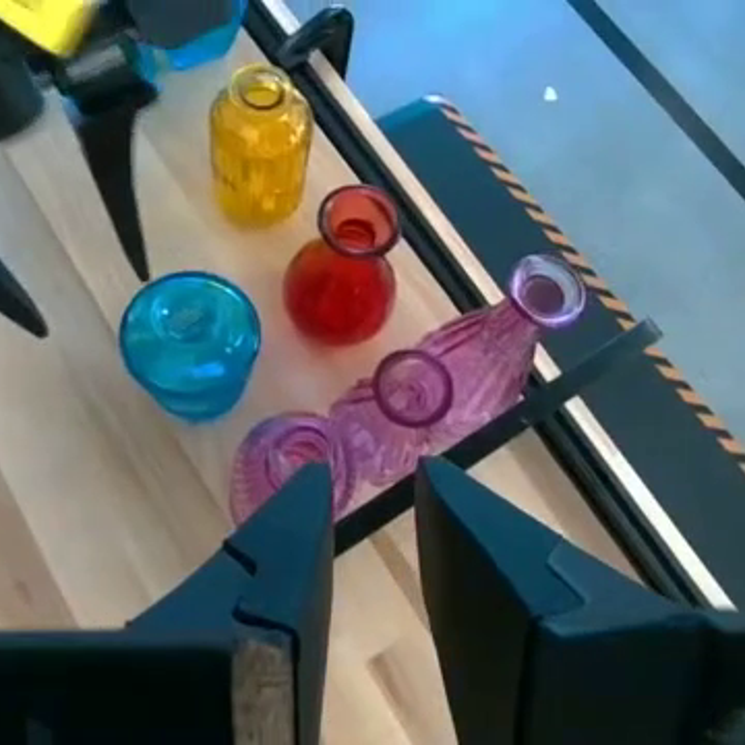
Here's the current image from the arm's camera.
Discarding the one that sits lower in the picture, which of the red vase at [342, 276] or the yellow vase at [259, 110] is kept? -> the yellow vase
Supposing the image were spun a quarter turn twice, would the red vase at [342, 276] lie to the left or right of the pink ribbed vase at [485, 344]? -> right
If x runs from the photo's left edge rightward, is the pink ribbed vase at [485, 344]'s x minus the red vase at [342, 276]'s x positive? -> yes
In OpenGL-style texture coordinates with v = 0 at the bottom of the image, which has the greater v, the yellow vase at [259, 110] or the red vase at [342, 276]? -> the yellow vase
